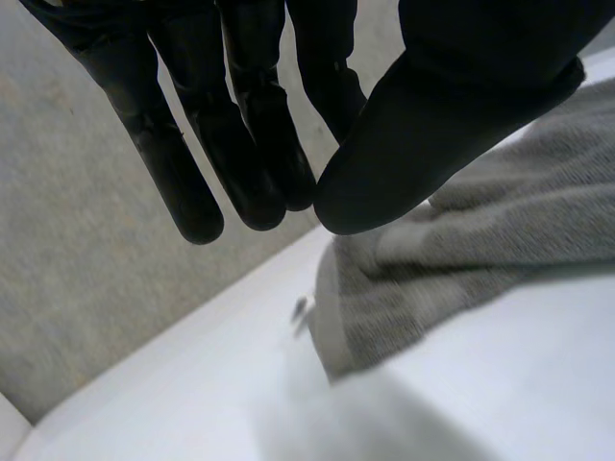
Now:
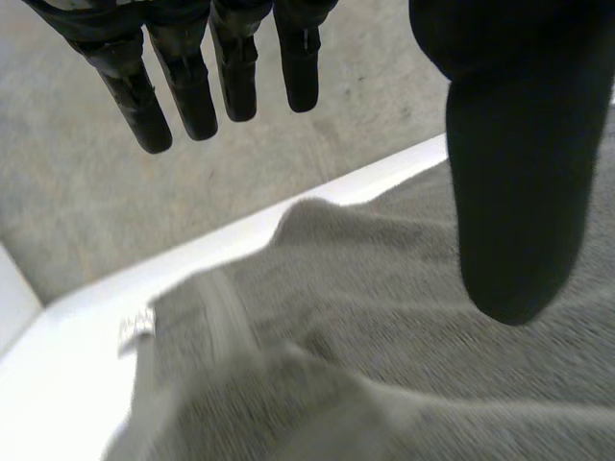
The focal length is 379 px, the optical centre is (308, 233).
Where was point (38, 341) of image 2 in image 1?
out of view
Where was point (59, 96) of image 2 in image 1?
[16, 197]
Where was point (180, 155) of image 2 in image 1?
[156, 229]
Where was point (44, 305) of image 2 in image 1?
[33, 424]
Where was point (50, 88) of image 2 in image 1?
[6, 191]
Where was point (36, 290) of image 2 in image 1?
[21, 409]
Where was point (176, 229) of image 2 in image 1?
[165, 309]
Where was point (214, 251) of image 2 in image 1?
[206, 330]
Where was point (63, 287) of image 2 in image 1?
[53, 398]
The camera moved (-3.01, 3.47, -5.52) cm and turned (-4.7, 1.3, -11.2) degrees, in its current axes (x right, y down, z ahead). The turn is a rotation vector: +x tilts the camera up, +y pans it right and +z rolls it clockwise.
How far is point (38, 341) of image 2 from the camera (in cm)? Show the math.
Match in image 1: out of view, so can't triangulate
Depth by eye ~ 49.3 cm
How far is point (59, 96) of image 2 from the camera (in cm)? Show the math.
Match in image 1: (16, 197)
Lens distortion: small
Corrected for the turn = (16, 197) rotated by (4.7, -1.3, 11.2) degrees = (13, 105)
Disparity in x = 13 - 59 = -46 px
Pixels from centre = 13 - 308 = -295 px
Depth = (focal length * move right - pixels from centre * move ahead) / disparity = (379 * (-3.01) - (-295) * (-5.52)) / (-46) = (-1140.79 - 1628.4) / (-46) = -2769.19 / (-46) = 60.2 cm
